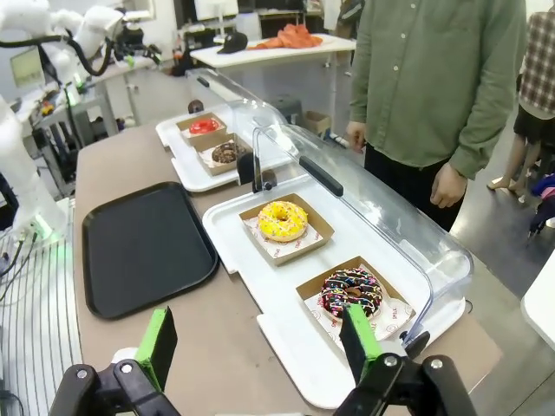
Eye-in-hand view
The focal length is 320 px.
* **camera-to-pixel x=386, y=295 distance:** 17.8 in
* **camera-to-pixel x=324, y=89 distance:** 110.1 in
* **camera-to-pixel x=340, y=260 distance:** 20.5 in
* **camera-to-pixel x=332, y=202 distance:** 25.0 in
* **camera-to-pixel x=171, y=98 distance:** 126.2 in
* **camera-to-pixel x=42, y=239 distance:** 31.6 in
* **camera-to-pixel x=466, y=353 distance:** 14.8 in
